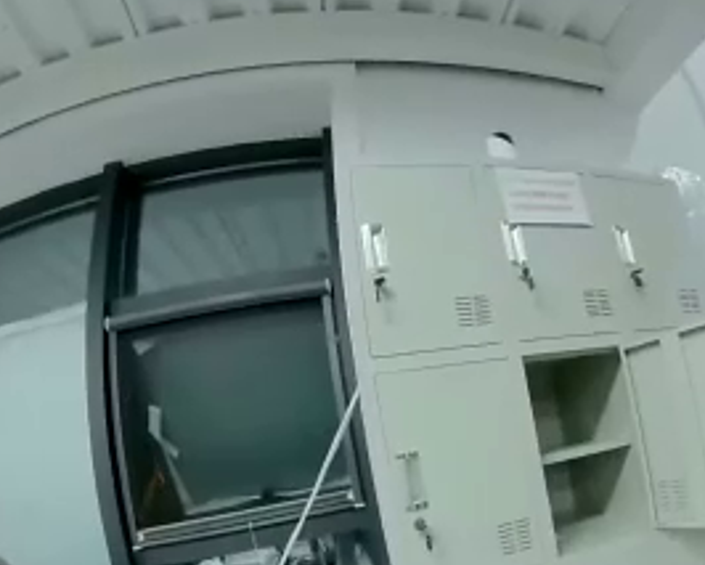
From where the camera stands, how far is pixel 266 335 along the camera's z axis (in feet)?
4.955

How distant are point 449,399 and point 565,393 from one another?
1.749ft

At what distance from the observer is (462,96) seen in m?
1.574

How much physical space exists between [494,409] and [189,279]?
1.335 metres

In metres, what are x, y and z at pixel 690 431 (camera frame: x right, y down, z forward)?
(0.617, 0.240, 0.530)

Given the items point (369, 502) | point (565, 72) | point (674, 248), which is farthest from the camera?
point (565, 72)

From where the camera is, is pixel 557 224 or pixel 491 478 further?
pixel 557 224

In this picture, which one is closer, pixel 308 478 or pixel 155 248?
pixel 308 478

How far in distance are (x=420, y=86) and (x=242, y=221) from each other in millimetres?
842

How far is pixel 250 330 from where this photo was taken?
1.520m

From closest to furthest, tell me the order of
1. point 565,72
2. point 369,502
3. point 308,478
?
1. point 369,502
2. point 308,478
3. point 565,72

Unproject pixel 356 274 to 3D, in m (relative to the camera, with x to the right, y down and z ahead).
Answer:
(0.007, -0.015, 0.795)

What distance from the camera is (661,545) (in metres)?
0.526

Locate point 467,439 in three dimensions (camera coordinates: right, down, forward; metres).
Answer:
(0.194, 0.271, 0.656)

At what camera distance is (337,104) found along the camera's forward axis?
153.3 centimetres

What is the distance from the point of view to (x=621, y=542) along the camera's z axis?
543mm

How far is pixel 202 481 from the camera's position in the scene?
134.8 cm

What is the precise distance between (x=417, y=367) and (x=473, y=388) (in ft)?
0.360

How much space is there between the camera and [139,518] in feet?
4.214

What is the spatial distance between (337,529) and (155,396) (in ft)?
2.703

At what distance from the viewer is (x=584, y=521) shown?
76.0 centimetres

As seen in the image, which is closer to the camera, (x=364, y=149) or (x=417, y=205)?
(x=417, y=205)

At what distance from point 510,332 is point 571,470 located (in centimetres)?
58.4
